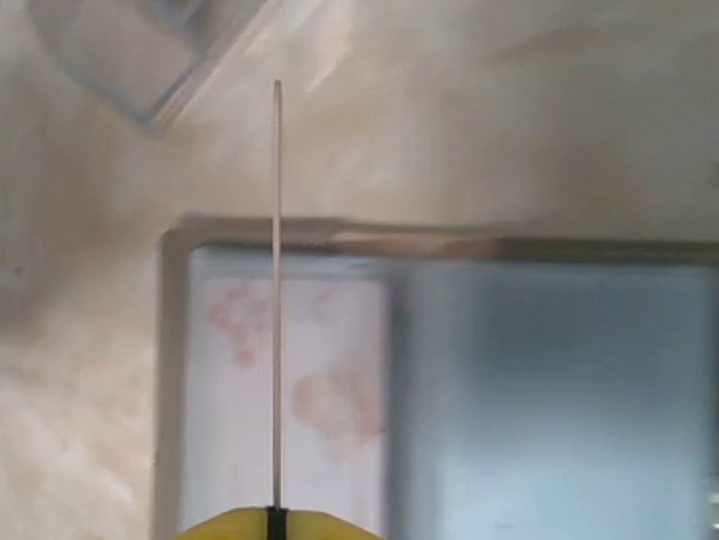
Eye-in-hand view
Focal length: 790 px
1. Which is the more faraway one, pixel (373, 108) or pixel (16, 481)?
pixel (16, 481)
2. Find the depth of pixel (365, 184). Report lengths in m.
0.20
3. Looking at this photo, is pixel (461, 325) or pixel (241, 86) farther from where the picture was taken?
pixel (241, 86)
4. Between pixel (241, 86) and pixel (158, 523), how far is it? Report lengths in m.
0.13
